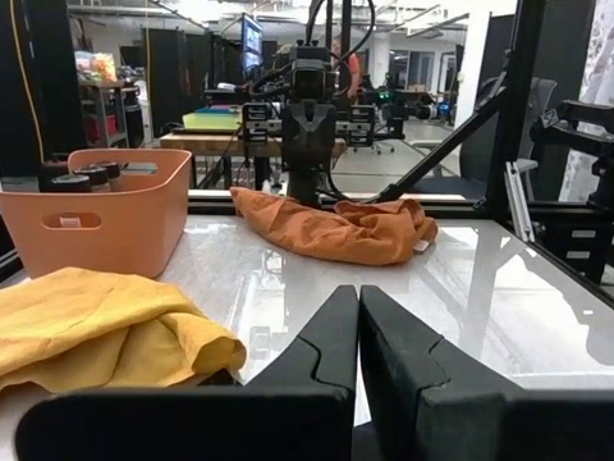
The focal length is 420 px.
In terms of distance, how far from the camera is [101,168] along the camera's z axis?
0.61 meters

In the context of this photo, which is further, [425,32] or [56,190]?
[425,32]

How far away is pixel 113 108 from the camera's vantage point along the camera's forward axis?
474.8cm

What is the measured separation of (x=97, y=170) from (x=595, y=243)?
34.94 inches

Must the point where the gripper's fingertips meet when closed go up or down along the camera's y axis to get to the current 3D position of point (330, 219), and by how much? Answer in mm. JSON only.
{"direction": "up", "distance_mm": 37}

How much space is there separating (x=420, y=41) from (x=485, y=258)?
4410 mm

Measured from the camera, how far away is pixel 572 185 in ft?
8.84

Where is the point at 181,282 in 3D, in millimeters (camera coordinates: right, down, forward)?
(-155, 64, 517)

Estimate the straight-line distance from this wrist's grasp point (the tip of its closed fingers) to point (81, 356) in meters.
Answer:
0.31

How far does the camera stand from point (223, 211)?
2.536 ft

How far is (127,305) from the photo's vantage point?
367 mm

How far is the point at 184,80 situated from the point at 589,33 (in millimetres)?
3969

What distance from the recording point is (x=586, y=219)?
30.41 inches

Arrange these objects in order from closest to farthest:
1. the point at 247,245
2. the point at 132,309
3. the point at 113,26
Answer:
the point at 132,309, the point at 247,245, the point at 113,26

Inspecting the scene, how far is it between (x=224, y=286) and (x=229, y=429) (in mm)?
488

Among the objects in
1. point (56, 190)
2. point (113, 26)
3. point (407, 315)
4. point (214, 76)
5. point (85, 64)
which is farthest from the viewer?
point (113, 26)

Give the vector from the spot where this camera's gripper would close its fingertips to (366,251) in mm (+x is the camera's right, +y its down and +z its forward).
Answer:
(66, 8, 446)

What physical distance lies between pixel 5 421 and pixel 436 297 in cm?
42.0

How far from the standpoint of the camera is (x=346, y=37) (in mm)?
1703

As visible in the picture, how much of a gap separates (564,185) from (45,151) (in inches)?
166.08

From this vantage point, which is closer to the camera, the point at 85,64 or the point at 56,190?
the point at 56,190

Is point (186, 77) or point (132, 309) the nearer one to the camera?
point (132, 309)

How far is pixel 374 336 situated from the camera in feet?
0.27

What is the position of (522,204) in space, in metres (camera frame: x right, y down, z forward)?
(0.373, -0.045, 0.701)

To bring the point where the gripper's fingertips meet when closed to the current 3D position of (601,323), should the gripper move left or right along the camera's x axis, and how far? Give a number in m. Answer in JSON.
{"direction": "right", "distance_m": 0.308}

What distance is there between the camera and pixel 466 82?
4169 mm

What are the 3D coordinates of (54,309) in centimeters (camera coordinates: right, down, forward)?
(-22.3, 7.0, 37.1)
